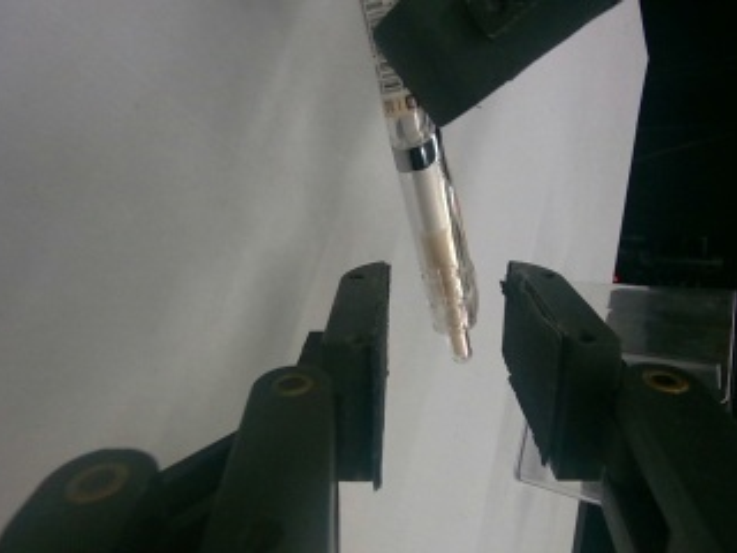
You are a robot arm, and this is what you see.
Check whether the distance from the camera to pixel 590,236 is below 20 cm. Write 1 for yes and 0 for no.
0
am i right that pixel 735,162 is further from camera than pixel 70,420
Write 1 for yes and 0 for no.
1
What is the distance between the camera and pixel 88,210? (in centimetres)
~10.0 cm
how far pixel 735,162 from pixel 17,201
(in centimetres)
~157.5 cm
